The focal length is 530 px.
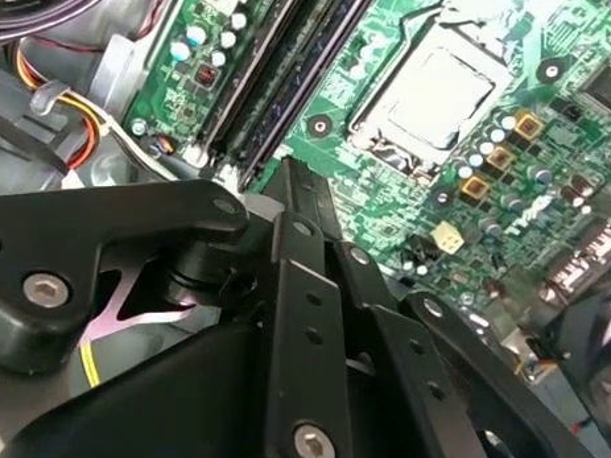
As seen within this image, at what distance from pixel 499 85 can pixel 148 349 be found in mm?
227

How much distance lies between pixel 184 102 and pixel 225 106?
2.9 cm

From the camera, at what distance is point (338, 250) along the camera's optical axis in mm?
130

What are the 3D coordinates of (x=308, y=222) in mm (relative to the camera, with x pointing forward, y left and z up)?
(128, 0, 2)

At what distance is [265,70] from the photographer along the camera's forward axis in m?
0.224

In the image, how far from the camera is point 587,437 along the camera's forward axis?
0.795 feet

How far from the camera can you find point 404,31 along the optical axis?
0.744ft

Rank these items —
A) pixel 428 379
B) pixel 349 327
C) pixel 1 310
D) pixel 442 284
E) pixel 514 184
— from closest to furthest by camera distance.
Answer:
pixel 1 310 → pixel 428 379 → pixel 349 327 → pixel 514 184 → pixel 442 284

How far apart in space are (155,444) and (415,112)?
209 millimetres

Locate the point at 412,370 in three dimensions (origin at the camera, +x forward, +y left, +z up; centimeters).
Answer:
(9.0, -1.8, -2.4)

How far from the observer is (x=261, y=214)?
13.1 centimetres

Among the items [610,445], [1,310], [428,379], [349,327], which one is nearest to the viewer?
[1,310]

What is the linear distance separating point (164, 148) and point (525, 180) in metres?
0.180

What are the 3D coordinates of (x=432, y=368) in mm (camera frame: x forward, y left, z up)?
(94, -22, -25)

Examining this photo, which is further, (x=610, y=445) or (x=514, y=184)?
(x=514, y=184)

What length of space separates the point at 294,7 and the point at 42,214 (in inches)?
6.29

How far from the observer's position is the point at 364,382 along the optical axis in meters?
0.093

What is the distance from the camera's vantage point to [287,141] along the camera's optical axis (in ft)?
0.829

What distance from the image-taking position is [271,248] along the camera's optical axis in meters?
0.109

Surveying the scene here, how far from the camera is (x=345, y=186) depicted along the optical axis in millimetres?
267

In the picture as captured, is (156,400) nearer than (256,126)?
Yes

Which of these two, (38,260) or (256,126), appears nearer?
(38,260)

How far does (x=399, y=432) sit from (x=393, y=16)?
18.8 cm
